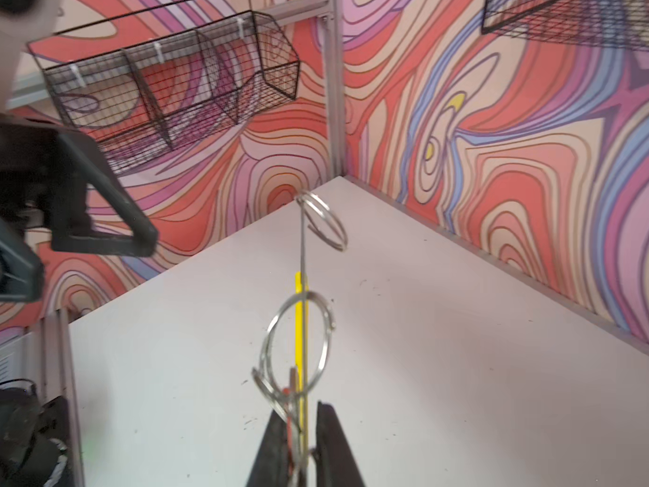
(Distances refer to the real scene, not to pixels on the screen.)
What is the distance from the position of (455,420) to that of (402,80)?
0.570 m

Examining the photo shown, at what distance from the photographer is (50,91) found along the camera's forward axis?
43.2 cm

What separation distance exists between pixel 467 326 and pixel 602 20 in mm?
403

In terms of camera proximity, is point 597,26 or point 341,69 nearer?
point 597,26

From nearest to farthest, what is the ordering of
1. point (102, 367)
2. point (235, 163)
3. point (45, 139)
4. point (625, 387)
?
point (45, 139)
point (625, 387)
point (102, 367)
point (235, 163)

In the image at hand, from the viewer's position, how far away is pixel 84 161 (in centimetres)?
15.7

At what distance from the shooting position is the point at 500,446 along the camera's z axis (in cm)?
40.7

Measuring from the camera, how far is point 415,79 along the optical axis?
630mm

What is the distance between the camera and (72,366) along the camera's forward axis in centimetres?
51.5

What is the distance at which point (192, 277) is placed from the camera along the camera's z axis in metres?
0.649

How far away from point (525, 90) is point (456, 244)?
0.272m

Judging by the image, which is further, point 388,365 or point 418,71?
point 418,71

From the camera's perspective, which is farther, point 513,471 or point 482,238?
point 482,238

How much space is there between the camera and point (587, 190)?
1.614ft

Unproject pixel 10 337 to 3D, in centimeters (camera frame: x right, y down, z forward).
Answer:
(-61.1, 17.1, 56.1)

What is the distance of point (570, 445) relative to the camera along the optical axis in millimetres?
406

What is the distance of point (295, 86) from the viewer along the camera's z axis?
560 mm

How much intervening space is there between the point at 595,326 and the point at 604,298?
4.7 cm

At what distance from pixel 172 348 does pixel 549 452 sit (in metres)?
0.550

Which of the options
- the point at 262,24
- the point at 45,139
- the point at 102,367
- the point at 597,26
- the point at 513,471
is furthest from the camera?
the point at 262,24

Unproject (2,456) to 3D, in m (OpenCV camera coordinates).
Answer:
(-0.348, 0.215, 0.310)

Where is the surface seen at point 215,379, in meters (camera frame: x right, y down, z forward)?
(-0.173, 0.200, 0.485)

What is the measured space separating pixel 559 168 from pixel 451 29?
268mm
